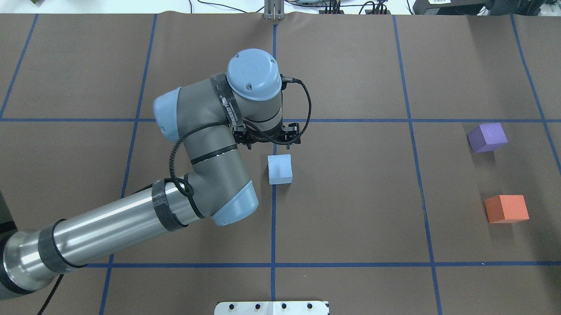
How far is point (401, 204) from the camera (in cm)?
81.8
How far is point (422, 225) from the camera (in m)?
0.795
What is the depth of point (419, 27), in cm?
102.5
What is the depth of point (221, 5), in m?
1.196
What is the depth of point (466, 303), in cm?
73.3
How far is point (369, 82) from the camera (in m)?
0.944
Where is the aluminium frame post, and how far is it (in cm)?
(274, 9), 99.1 cm
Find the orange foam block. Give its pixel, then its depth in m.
(500, 208), 0.761 m
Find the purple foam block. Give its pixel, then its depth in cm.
(485, 137), 82.4 cm
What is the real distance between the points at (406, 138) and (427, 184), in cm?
14.3
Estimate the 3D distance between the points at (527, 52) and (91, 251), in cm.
130.2
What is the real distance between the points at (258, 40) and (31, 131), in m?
0.720
